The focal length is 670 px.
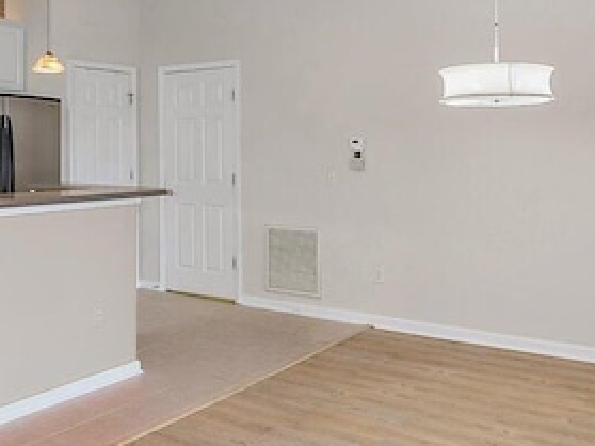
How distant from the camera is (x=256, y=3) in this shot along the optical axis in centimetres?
548

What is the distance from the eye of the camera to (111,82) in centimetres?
619

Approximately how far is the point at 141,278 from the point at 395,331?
2.79 meters

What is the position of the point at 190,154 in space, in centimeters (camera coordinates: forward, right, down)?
(610, -95, -63)

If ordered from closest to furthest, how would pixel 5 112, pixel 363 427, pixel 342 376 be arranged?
1. pixel 363 427
2. pixel 342 376
3. pixel 5 112

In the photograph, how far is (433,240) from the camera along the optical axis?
474cm

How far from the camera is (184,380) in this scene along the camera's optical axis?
13.1ft

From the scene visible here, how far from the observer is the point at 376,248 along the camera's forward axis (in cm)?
504

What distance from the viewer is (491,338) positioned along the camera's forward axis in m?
4.53

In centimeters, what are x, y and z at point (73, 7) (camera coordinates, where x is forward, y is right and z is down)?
(578, -190, -185)

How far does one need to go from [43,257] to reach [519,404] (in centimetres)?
258

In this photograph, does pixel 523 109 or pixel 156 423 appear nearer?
pixel 156 423

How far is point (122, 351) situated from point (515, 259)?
2.52 metres

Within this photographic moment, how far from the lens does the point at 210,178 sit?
5987 mm

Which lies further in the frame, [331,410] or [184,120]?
[184,120]

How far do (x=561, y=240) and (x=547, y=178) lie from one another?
405mm

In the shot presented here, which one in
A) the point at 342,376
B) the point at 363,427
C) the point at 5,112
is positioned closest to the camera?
the point at 363,427

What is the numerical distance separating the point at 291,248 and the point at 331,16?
1.88m

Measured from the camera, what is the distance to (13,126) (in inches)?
210

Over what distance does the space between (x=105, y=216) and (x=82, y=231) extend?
0.17m

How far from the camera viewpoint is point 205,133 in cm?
596

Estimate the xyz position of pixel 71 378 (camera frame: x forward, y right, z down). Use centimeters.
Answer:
(378, -120, 82)

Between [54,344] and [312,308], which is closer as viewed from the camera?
[54,344]
